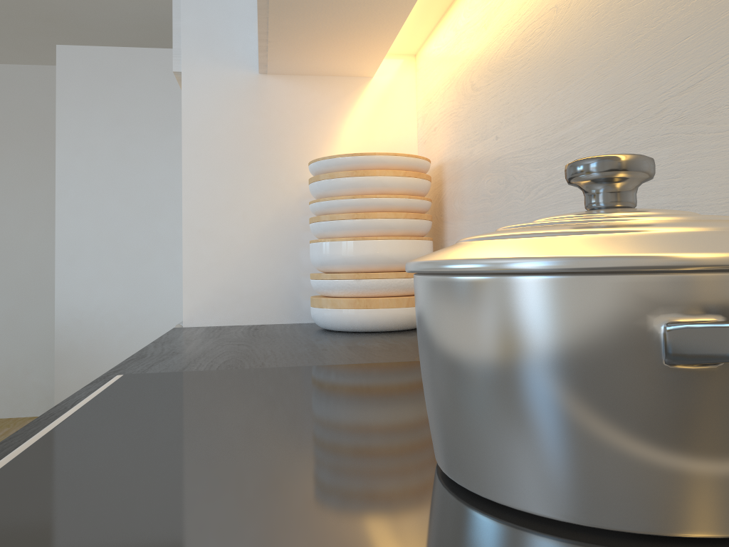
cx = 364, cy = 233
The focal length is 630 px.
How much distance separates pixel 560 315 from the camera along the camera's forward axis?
11.5 inches

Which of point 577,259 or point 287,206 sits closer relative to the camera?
point 577,259

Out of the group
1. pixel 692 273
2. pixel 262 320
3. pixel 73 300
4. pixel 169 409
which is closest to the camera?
pixel 692 273

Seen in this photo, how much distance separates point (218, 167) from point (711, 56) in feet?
3.76

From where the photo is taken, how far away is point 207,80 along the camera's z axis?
150cm

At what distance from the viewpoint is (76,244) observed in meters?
3.60

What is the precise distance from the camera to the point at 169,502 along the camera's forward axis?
0.35 meters

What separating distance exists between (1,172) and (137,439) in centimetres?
511

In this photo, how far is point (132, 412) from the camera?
0.57m

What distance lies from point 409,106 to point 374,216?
0.45 m

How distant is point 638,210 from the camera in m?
0.36

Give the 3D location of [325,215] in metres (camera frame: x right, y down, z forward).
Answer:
(-0.08, -0.04, 1.27)

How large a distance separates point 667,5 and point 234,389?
577 millimetres

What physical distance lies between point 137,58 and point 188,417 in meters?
3.58

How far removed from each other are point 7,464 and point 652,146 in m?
0.61

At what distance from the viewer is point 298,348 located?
103cm

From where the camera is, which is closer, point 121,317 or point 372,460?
point 372,460

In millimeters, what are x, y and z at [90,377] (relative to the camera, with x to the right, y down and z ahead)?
(-1557, 813, 3576)

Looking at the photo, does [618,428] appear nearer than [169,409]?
Yes

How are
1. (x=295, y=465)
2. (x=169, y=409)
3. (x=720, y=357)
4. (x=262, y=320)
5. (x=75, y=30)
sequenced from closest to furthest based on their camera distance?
(x=720, y=357) → (x=295, y=465) → (x=169, y=409) → (x=262, y=320) → (x=75, y=30)

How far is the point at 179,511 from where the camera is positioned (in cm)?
33

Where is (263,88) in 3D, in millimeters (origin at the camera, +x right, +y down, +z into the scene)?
(-244, -349, 1517)

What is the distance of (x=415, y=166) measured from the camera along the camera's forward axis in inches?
50.8
